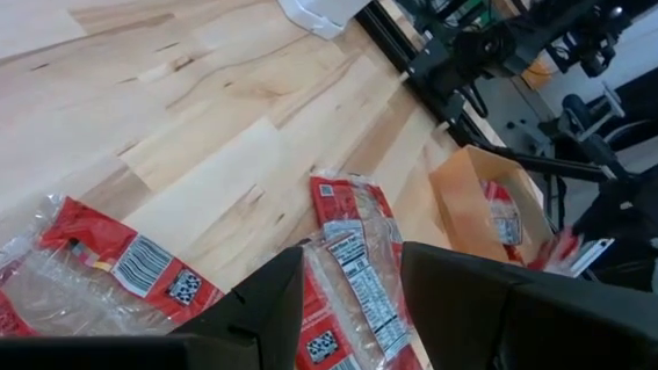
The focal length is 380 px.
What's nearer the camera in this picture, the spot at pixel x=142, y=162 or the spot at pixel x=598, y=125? The spot at pixel x=142, y=162.
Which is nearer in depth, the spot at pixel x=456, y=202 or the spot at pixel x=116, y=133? The spot at pixel x=116, y=133.
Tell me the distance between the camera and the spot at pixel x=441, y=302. 79 mm.
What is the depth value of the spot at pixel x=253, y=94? 395 mm.
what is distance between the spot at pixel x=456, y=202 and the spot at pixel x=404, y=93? 214 mm.
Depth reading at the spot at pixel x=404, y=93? 628 mm.
